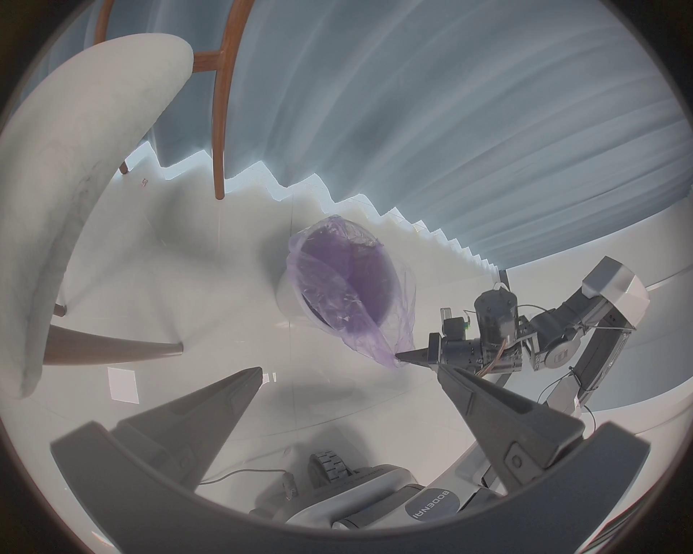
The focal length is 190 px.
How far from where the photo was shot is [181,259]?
36.7cm

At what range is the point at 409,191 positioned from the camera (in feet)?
2.01

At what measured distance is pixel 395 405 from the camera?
1.973 feet

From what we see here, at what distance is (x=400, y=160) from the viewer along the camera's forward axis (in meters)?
0.54

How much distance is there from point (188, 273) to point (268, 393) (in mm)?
360

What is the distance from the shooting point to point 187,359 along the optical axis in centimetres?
32.8

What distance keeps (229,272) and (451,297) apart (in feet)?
3.47

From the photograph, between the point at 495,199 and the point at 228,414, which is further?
the point at 495,199

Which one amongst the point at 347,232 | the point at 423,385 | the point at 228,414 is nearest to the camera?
the point at 228,414

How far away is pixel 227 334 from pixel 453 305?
1.06 meters

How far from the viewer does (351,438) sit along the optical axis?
48.2 centimetres

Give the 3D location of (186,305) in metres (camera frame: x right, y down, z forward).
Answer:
(-0.377, 0.066, 0.356)

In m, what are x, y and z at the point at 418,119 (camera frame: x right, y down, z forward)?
(0.167, -0.363, 0.333)

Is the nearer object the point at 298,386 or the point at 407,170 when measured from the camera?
the point at 298,386

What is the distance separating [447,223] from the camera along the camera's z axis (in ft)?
2.72

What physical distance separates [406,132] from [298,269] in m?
0.41

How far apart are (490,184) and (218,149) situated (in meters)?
0.85

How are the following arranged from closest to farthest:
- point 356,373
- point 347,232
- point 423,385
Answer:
point 347,232 < point 356,373 < point 423,385

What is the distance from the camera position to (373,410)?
548 mm

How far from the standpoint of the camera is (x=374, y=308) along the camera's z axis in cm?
38.4

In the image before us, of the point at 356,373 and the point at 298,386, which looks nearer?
the point at 298,386

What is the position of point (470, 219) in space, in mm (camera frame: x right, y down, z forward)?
(610, -283, 790)

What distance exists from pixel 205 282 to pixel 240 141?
0.36m
